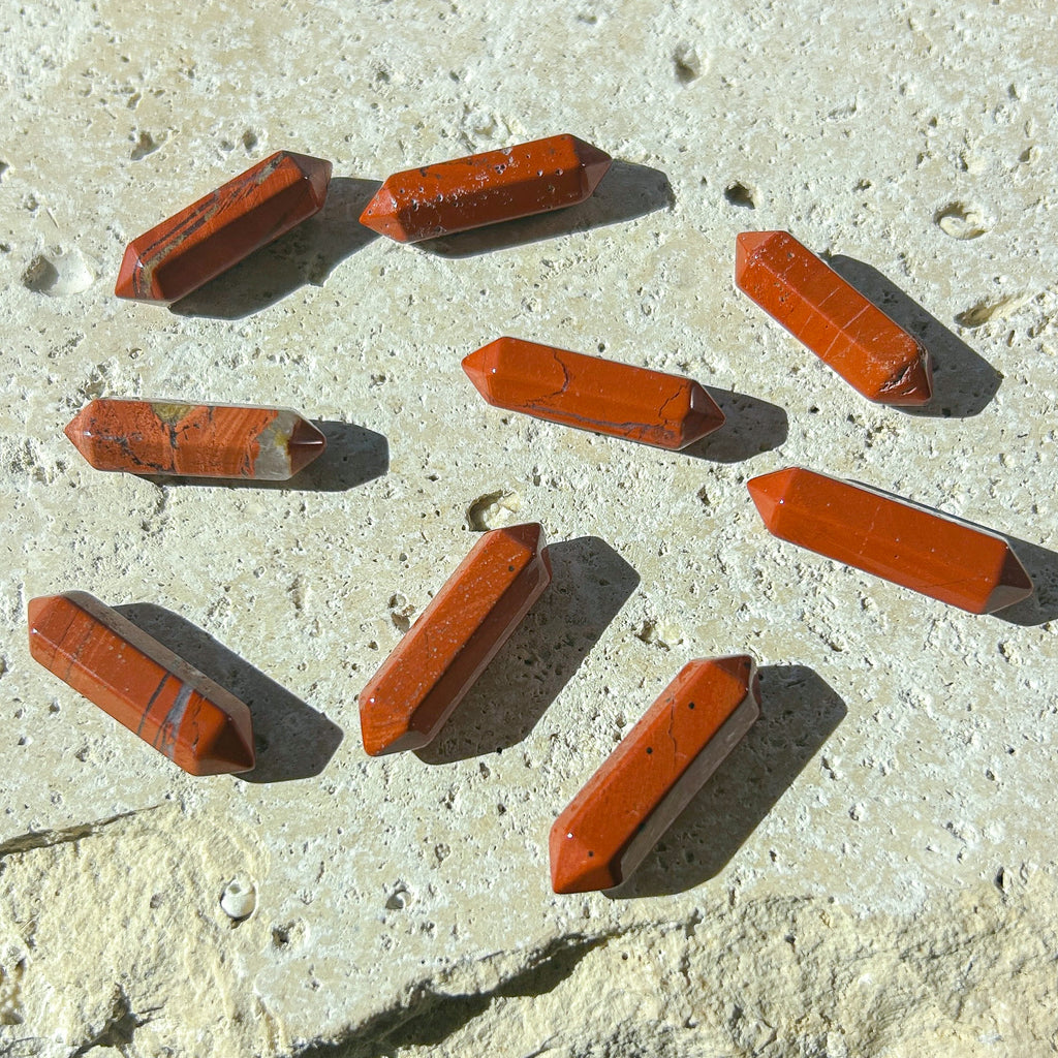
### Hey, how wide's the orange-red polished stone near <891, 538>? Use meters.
Best guess: 0.008 meters.

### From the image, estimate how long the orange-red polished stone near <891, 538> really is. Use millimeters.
32 millimeters.

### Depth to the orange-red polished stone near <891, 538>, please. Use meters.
About 0.154 meters.

